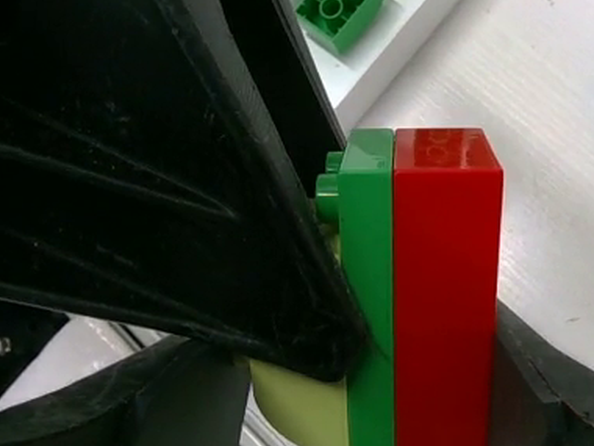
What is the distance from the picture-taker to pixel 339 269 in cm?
11.1

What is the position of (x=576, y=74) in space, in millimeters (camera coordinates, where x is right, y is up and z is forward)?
(152, 82, 319)

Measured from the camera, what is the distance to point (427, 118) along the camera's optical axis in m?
0.342

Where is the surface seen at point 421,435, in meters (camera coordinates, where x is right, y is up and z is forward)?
(0.025, -0.043, 0.120)

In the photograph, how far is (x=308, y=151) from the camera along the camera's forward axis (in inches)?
5.61

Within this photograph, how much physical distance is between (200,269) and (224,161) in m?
0.019

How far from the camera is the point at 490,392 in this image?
0.377ft

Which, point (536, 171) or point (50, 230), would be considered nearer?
point (50, 230)

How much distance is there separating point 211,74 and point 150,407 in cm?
4.7

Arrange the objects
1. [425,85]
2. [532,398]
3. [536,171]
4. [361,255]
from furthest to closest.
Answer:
[425,85]
[536,171]
[361,255]
[532,398]

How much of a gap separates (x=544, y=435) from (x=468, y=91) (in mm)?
288

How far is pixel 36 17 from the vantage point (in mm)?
90

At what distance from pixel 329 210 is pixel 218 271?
0.024 metres

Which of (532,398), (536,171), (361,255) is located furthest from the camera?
(536,171)

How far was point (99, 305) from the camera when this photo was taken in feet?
0.329

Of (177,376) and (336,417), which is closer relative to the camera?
(177,376)

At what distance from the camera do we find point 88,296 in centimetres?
10.0

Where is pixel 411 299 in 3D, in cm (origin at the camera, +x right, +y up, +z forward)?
(2.2, -1.4, 11.4)

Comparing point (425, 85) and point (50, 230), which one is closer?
point (50, 230)

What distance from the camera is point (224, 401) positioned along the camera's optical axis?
12.3 centimetres

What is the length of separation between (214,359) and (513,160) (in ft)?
0.824

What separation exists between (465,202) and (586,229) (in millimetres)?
230

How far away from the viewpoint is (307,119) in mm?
140
